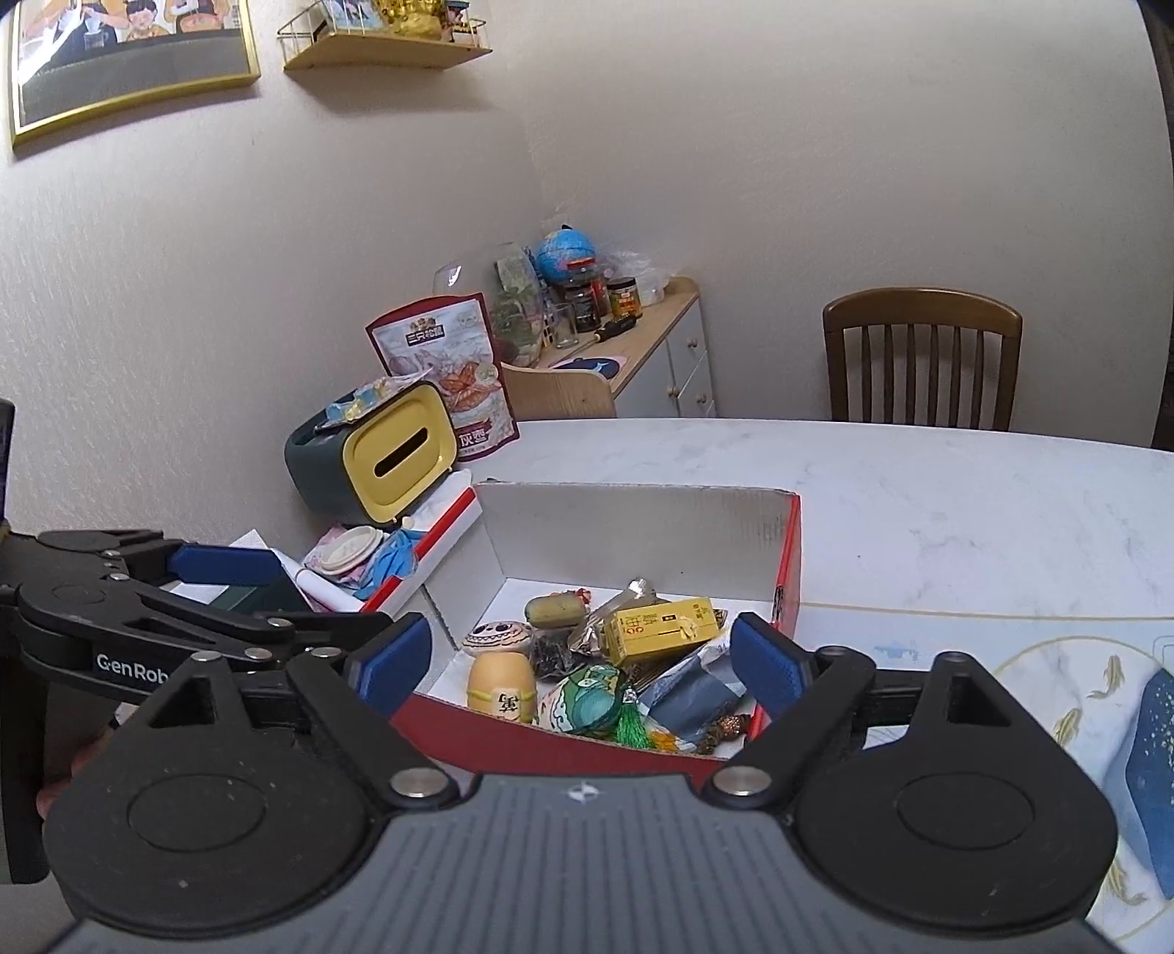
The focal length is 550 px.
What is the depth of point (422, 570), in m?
0.412
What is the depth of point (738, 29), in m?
0.814
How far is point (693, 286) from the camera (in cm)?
119.7
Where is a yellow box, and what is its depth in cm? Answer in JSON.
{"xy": [646, 634], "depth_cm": 33.9}
